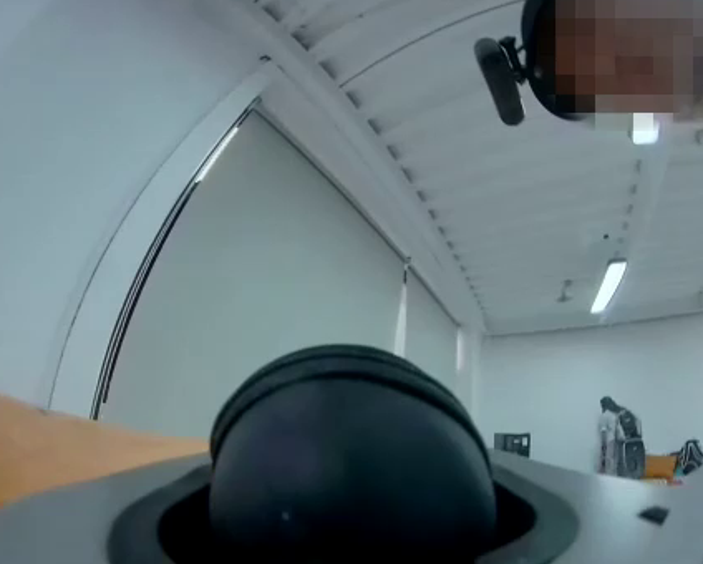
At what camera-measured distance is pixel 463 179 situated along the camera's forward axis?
76.05 inches

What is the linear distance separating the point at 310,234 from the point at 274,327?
0.583 metres

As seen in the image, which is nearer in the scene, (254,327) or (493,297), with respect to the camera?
(254,327)

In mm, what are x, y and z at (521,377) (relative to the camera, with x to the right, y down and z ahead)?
(2529, 1326, 3087)

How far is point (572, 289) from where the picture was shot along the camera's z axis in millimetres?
2726

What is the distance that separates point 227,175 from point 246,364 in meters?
0.807

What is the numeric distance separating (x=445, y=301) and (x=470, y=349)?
94.7cm

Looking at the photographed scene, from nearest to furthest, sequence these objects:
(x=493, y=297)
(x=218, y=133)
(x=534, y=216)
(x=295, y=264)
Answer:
(x=218, y=133), (x=295, y=264), (x=534, y=216), (x=493, y=297)

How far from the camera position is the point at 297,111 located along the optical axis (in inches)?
53.35

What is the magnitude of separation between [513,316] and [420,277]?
2292 millimetres

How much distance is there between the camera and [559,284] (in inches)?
109.13

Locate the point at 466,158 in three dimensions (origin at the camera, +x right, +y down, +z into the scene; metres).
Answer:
(0.859, -0.958, 1.758)

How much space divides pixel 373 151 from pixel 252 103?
0.804 metres

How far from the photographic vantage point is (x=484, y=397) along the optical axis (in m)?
3.181

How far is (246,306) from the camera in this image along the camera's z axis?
37.32 inches

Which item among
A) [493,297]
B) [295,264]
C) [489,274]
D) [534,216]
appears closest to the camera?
[295,264]

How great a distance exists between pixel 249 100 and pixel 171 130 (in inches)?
17.22

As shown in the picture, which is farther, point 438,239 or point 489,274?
point 489,274

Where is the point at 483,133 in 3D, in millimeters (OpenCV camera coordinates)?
(904, -1065, 1554)

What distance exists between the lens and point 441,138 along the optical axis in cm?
166.7

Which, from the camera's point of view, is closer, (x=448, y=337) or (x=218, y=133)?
(x=218, y=133)

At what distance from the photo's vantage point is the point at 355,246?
1.745 meters

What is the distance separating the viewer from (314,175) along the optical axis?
155.1 centimetres
